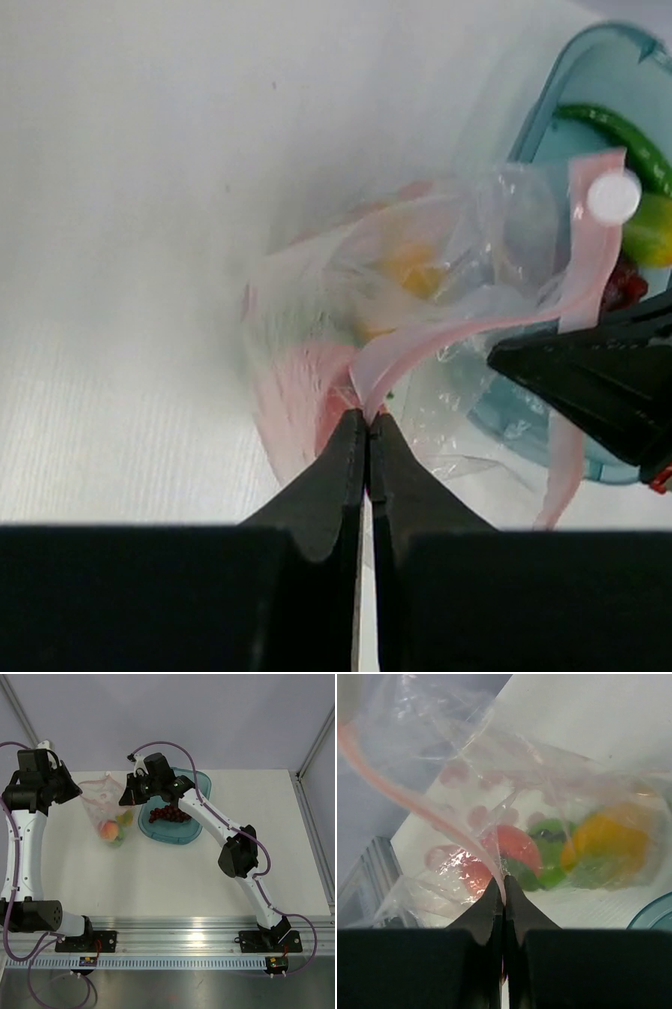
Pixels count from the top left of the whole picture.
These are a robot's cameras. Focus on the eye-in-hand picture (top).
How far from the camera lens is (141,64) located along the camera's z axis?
1.471 ft

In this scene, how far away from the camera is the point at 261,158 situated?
0.472 m

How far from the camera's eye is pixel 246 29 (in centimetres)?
47.1

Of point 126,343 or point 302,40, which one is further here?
point 302,40

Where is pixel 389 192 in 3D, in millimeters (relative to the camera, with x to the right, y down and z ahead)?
(46, -122, 501)

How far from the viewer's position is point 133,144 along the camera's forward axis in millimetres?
445

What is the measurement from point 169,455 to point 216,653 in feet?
1.435

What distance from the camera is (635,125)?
0.553 metres

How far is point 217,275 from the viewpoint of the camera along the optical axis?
0.460 meters

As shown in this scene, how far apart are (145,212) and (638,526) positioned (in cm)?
54.6

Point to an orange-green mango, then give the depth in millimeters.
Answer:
(660, 233), 508 millimeters

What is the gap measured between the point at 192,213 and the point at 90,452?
19.1 centimetres

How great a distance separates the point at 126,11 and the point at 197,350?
255 mm

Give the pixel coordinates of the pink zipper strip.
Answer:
(589,260)

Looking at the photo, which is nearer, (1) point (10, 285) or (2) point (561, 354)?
(2) point (561, 354)

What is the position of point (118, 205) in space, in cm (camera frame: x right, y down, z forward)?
(-15.9, -9.6, 44.1)

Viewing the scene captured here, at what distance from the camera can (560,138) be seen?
554mm

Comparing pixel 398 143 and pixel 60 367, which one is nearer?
pixel 60 367

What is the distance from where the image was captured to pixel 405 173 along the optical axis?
507 millimetres
